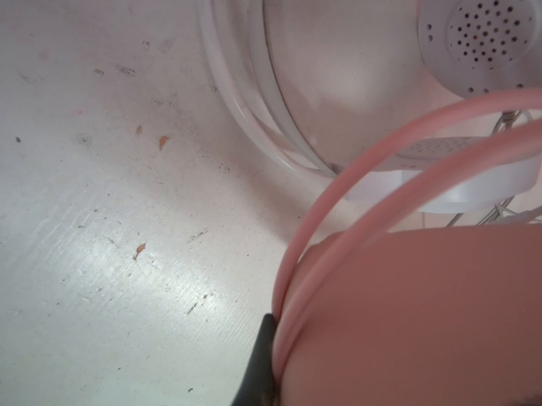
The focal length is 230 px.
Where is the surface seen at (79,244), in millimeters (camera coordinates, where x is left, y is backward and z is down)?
(105, -129, 21)

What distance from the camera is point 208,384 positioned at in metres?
0.196

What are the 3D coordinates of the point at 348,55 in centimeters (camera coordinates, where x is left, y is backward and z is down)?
(-5.7, -16.3, -10.1)

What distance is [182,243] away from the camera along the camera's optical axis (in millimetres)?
152

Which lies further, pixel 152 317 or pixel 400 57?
pixel 400 57

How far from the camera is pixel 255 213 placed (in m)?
0.168

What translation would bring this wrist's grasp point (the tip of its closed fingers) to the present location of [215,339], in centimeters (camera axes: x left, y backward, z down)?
(4.6, -9.1, 5.3)

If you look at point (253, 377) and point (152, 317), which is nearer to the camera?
point (253, 377)

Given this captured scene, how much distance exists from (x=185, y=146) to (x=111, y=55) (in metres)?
0.051

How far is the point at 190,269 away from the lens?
0.523 feet

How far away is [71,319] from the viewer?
5.44 inches

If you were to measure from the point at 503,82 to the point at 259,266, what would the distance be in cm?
21.6

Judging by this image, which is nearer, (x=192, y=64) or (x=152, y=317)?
(x=192, y=64)

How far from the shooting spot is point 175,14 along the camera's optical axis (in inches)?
4.59

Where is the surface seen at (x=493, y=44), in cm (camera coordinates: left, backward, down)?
(-14.7, -14.3, -9.8)

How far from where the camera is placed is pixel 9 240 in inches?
4.59

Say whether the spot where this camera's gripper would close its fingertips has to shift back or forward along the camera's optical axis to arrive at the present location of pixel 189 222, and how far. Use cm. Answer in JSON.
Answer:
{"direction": "forward", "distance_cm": 5.5}

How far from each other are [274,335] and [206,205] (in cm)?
9.4

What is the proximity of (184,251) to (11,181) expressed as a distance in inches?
3.45

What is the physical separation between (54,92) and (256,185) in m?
0.111

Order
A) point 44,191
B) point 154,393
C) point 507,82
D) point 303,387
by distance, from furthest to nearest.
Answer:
point 154,393 → point 507,82 → point 44,191 → point 303,387

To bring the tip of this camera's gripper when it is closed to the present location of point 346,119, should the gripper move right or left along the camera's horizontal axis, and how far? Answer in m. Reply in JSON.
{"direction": "right", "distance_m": 0.058}

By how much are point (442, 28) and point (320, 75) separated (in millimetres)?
100

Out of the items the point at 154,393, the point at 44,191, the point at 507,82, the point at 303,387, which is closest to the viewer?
the point at 303,387

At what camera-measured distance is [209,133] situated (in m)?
0.139

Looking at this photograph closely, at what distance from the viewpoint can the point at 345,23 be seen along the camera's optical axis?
0.155 meters

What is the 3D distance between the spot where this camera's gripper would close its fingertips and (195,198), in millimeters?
89
